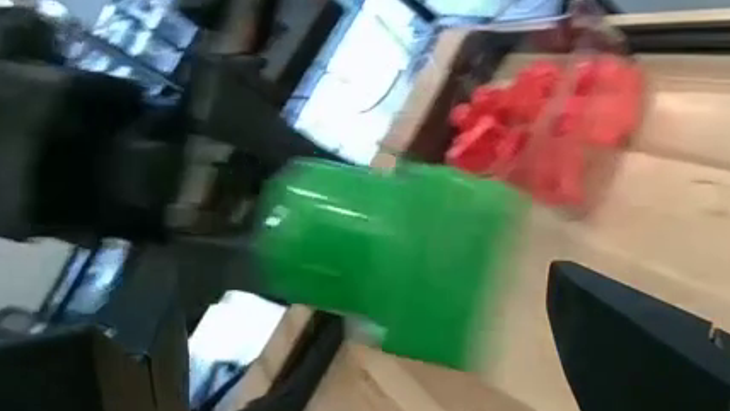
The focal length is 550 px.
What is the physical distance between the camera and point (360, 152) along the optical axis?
2.794 metres

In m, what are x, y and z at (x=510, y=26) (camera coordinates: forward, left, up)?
(0.647, -0.174, 0.213)

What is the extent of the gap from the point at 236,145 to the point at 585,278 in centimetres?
13.2

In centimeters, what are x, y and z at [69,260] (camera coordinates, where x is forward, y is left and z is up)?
(314.7, 166.2, -30.5)

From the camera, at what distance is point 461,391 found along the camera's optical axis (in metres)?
0.502

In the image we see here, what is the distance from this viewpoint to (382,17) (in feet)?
9.916

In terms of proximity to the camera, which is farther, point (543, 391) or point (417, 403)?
point (417, 403)

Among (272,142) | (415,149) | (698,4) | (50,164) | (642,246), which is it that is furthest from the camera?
(698,4)

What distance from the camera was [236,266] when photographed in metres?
0.190

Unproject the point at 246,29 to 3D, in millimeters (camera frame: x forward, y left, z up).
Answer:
(213, 46, 68)

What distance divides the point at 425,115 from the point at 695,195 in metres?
0.383

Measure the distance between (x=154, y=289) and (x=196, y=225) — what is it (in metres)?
0.115

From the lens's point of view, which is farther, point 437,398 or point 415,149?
point 415,149

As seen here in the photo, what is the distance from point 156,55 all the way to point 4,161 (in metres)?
3.299

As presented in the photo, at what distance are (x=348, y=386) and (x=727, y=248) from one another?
0.418 metres

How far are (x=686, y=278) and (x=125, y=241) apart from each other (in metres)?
0.358

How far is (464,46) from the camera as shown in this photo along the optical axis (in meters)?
0.716

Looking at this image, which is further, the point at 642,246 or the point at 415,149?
the point at 415,149

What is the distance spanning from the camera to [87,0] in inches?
110.82

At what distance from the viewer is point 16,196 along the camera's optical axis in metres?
0.155

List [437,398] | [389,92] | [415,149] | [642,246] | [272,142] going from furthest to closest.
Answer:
[389,92] → [415,149] → [437,398] → [642,246] → [272,142]

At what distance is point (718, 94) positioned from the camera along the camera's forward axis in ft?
1.379

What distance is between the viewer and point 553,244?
48.9cm
